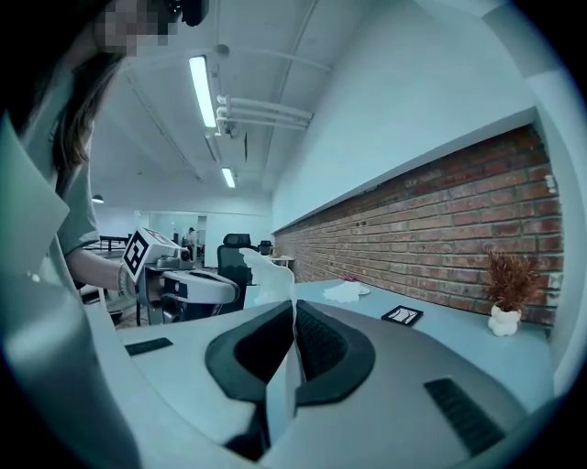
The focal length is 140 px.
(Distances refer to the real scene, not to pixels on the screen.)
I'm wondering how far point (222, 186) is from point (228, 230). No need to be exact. approx 1.7 metres
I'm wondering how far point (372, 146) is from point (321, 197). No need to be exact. approx 0.7 metres
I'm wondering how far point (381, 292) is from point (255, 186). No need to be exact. approx 5.1 metres
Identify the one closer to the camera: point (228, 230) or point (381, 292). I'd say point (381, 292).
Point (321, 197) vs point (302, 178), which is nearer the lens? Point (321, 197).
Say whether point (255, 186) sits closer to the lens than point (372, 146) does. Nope
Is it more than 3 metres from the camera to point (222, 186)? Yep
